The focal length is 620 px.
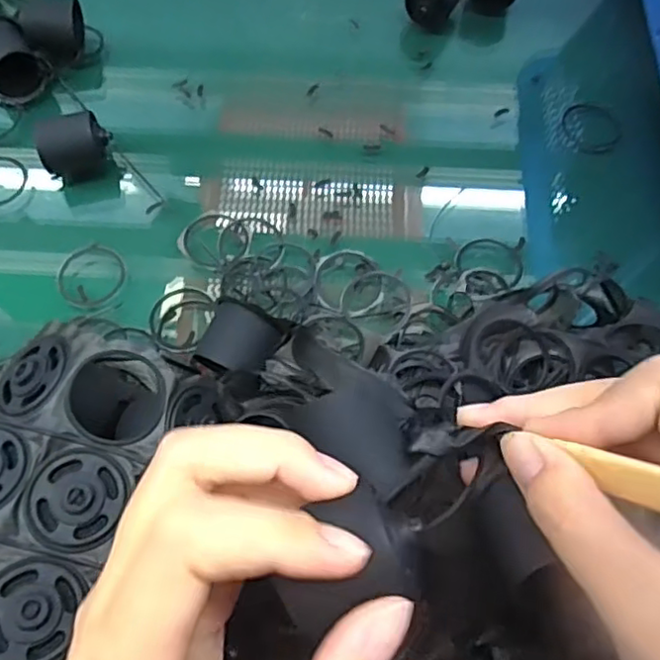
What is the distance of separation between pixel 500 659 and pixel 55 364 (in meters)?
0.187

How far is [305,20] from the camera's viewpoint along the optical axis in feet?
2.380

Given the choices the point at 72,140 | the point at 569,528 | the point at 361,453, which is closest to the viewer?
the point at 569,528

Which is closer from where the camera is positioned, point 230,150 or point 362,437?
point 362,437

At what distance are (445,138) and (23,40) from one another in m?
0.539

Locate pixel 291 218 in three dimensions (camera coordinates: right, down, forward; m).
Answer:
(-0.042, -0.123, 0.683)

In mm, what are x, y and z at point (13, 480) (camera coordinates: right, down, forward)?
(-106, 50, 209)

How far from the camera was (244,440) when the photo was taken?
0.160 m

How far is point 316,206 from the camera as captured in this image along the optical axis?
0.704 m

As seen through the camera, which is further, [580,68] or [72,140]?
[580,68]

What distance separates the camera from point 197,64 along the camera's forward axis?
728 millimetres

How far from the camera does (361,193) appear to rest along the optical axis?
72.9 centimetres

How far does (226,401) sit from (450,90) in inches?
24.44

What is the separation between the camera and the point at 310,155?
786 mm

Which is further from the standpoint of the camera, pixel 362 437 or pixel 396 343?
pixel 396 343

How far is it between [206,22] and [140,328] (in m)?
0.536

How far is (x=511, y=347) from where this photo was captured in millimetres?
292

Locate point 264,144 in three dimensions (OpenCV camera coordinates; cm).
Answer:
(-8.3, -23.4, 78.2)

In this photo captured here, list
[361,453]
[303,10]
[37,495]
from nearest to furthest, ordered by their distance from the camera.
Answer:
[361,453] → [37,495] → [303,10]

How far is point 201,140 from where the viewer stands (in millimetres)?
769

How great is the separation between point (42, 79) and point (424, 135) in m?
0.516

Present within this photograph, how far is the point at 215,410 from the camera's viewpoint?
0.243m

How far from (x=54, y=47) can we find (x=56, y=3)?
0.98 inches
